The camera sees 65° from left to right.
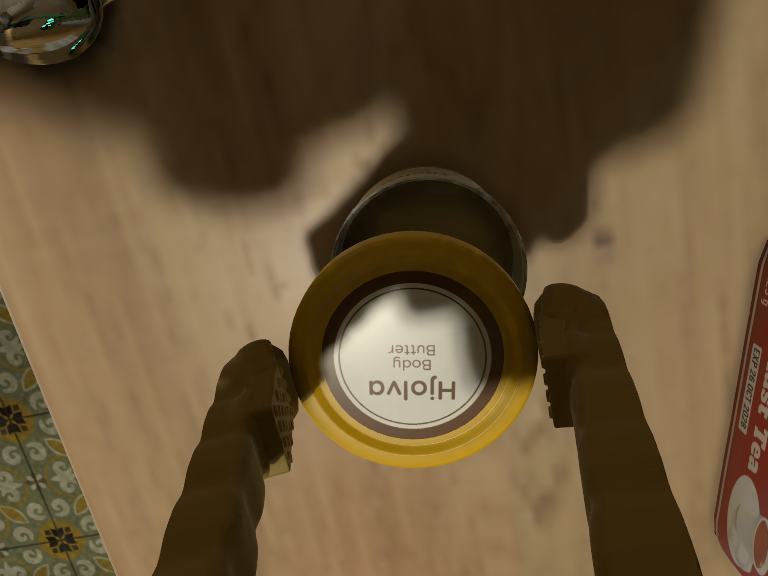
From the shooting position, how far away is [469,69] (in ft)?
0.729

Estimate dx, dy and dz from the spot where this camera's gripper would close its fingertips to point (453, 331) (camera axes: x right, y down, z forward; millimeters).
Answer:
(11, -7, -6)

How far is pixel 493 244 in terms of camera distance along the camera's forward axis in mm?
207

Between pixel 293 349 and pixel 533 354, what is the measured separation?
66mm

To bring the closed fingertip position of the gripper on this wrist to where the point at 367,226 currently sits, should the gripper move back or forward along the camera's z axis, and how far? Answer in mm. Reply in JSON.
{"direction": "forward", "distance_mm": 35}

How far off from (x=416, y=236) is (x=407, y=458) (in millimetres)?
66

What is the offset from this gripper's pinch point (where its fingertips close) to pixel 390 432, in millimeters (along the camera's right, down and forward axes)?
(-6, 23, 4)

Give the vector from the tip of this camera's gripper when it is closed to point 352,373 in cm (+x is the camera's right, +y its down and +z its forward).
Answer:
(-1.7, 0.5, -0.1)

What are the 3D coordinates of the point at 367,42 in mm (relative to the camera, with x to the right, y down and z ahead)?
(-6, -90, 221)

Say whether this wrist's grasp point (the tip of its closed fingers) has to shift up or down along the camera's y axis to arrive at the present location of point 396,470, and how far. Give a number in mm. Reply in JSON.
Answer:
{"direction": "down", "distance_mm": 63}

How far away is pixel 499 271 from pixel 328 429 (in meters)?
0.067

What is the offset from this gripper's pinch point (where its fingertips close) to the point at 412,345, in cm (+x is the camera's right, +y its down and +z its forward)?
(0.0, -0.3, -0.4)

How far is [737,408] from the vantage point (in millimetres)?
250

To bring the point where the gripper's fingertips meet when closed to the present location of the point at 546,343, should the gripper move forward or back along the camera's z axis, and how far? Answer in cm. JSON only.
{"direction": "back", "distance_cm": 3.4}

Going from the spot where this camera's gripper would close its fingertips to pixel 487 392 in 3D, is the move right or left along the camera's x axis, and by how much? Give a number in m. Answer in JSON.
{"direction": "right", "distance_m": 0.021}

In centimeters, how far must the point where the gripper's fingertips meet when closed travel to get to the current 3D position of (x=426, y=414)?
1.8

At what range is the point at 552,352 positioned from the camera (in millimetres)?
133

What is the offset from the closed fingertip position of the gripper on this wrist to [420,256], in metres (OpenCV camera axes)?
(0.002, -0.027, -0.013)

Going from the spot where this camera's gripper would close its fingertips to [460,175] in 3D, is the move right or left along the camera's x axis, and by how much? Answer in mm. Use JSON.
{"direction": "right", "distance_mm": 19}

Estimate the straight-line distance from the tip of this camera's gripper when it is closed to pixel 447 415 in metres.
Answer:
0.020
